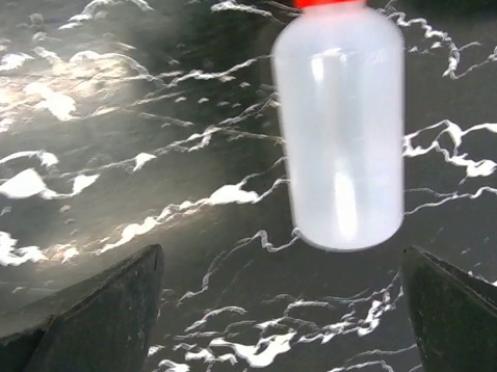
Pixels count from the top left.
Operator: what side of the bottle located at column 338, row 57 is the gripper on, horizontally speaking, in this image?
Robot: Left.
Operator: Would the fingertips end up short of the bottle if the gripper moved forward exactly 9 cm?
Robot: Nope.
